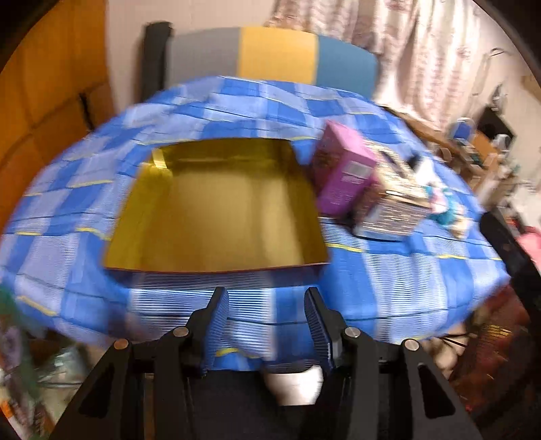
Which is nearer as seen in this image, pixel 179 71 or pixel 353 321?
pixel 353 321

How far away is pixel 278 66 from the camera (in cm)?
77.3

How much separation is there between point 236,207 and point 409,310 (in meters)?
0.319

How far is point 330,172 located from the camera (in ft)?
0.880

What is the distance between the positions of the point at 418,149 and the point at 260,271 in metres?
0.828

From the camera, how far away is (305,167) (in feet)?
1.157

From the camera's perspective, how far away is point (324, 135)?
28.8cm

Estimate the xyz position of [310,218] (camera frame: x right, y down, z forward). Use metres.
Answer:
(0.062, -0.026, 0.286)

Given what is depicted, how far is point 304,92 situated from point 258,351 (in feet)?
3.249

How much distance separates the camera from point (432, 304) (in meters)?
0.252

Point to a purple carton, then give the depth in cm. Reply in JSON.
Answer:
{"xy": [345, 169], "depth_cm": 25.2}

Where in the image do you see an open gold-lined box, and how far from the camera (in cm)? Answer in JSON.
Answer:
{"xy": [216, 206], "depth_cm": 33.0}

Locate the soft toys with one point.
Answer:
(446,203)

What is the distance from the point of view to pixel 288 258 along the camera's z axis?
28.2cm

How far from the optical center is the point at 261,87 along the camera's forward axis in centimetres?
66.8

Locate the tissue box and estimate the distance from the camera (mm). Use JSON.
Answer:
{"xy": [392, 206], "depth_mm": 254}

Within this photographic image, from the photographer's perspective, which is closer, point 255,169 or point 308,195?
point 308,195

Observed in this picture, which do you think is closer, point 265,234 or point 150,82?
point 265,234

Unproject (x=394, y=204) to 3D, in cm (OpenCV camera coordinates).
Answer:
(18.0, -4.5, 25.1)

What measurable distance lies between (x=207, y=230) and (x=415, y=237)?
371mm

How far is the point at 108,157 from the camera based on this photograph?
411mm
